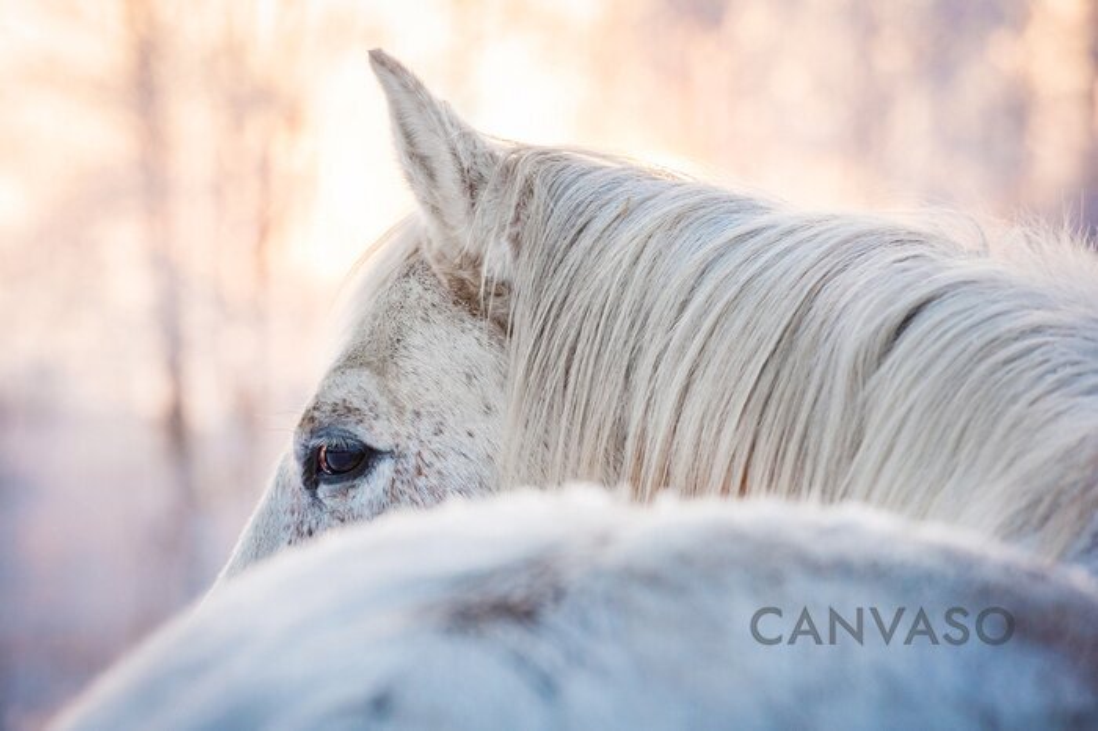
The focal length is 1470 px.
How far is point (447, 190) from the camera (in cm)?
123.1
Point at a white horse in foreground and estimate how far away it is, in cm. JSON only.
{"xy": [695, 353], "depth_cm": 108.3}
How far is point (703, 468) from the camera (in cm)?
105.5
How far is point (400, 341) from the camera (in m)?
1.25
